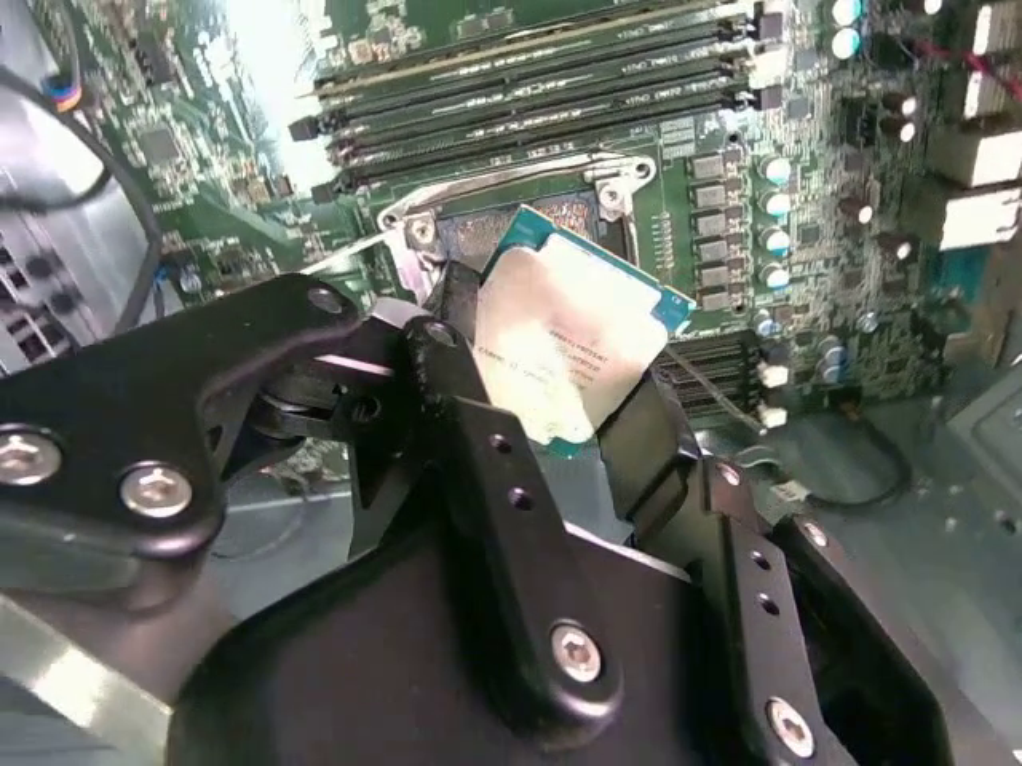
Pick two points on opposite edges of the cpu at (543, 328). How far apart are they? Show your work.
Physical size ≈ 4.3 cm
Edges: (479, 290), (635, 384)
Apparent size = √((635 - 479)² + (384 - 290)²) = 182 px
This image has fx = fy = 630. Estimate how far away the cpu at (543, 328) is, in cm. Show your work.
Distance = focal length × physical size / apparent size = 630 × 4.3 / 182 = 14.9 cm
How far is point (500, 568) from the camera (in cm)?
6.7
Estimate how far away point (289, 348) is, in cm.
9.0
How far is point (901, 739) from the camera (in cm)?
8.4
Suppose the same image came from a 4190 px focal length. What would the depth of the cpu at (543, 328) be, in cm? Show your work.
Distance = focal length × physical size / apparent size = 4190 × 4.3 / 182 = 99.0 cm
